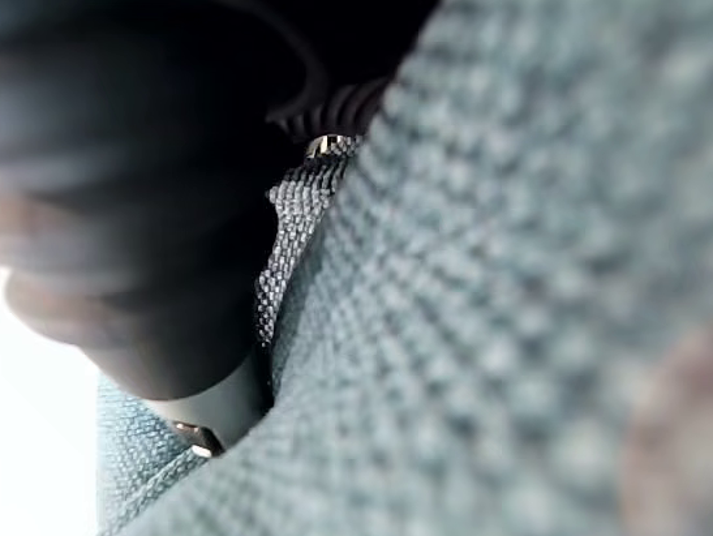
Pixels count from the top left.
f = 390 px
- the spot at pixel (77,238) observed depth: 1.6 in.
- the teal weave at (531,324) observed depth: 1.2 in.
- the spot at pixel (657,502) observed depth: 1.0 in.
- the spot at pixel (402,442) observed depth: 1.2 in.
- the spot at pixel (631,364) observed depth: 1.1 in.
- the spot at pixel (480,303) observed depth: 1.3 in.
